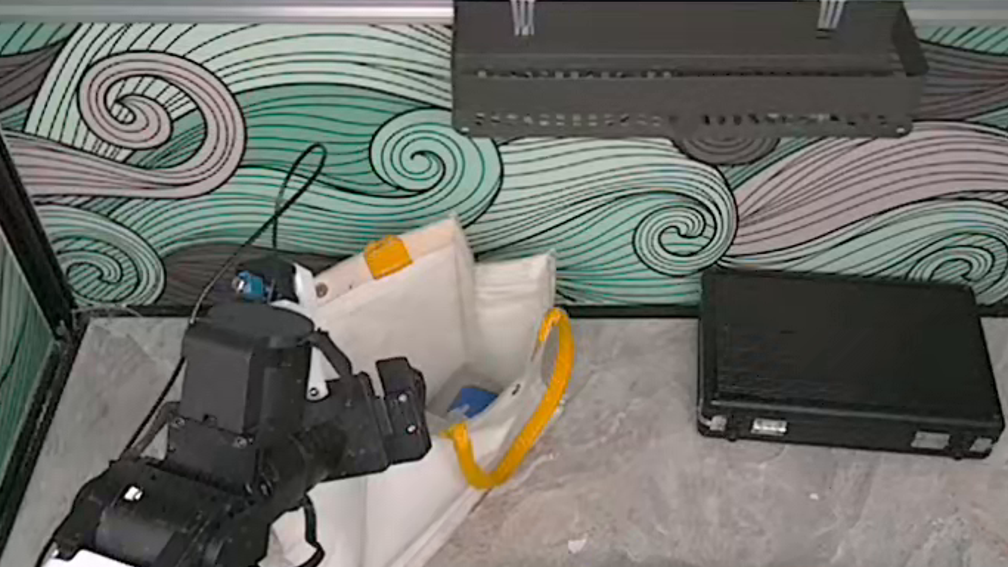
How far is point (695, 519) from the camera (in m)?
1.057
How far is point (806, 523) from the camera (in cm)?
105.7
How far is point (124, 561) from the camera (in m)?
0.499
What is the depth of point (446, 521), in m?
1.052
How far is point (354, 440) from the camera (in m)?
0.677
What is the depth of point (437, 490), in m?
0.954
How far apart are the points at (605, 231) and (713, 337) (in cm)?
18.0
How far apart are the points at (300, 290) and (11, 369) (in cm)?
64.8
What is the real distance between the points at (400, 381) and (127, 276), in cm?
69.3
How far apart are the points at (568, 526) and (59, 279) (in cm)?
65.7
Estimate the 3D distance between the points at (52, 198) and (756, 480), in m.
0.809
